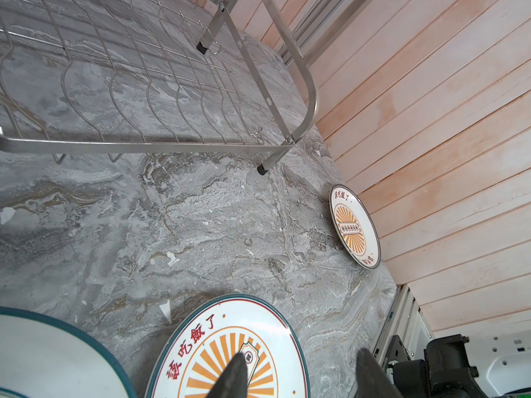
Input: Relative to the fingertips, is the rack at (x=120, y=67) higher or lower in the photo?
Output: higher
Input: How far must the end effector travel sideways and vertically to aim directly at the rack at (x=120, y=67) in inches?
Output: 8.5 inches to the left, then 4.1 inches up
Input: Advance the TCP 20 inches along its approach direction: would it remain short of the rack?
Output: no
